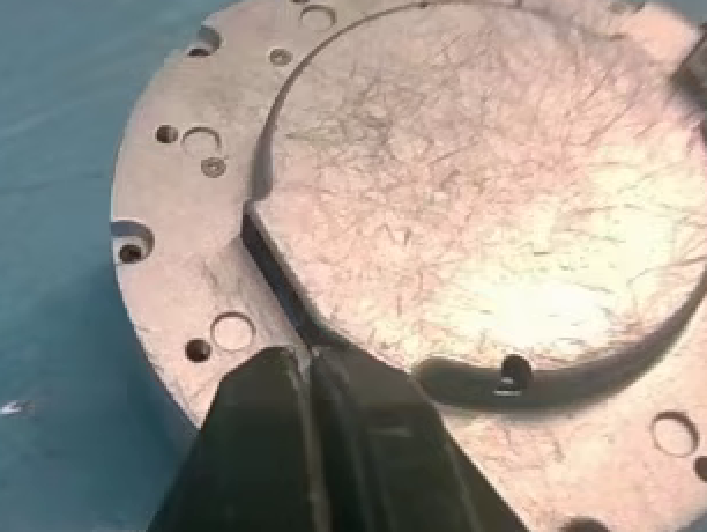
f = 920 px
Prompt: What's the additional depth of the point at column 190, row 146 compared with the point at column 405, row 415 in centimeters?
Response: Approx. 4.7 centimetres.

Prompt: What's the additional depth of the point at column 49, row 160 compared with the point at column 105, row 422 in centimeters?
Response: Approx. 3.8 centimetres.

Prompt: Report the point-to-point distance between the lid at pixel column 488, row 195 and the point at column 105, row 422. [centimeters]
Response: Approx. 6.3 centimetres.

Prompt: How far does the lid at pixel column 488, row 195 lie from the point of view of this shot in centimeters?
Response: Approx. 12.3 centimetres.

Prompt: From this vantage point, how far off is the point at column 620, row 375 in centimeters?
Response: Approx. 11.4 centimetres.

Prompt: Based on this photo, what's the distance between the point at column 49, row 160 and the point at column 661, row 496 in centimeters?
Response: Approx. 12.0 centimetres.

